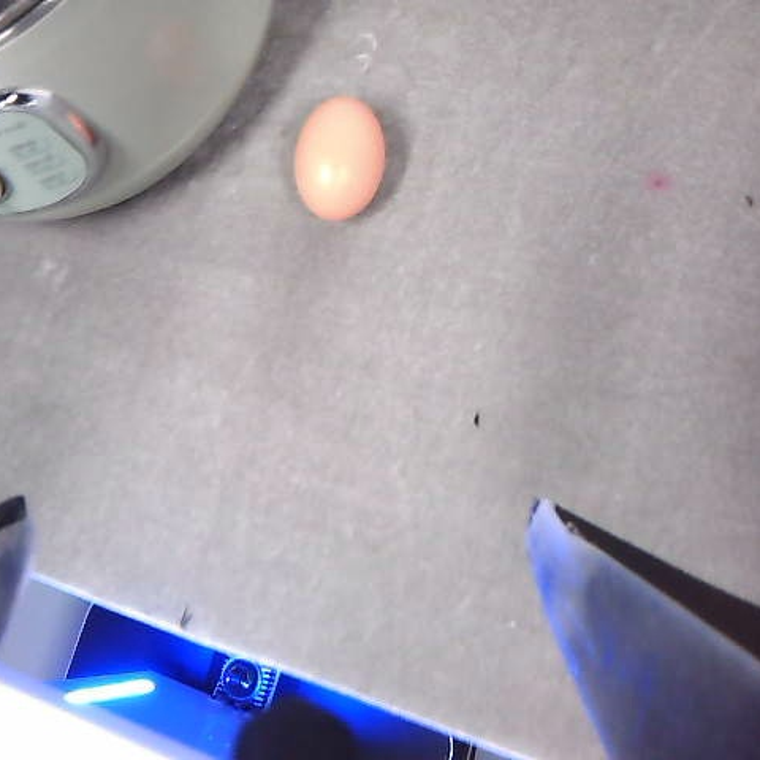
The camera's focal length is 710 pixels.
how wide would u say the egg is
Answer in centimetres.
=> 4.2cm
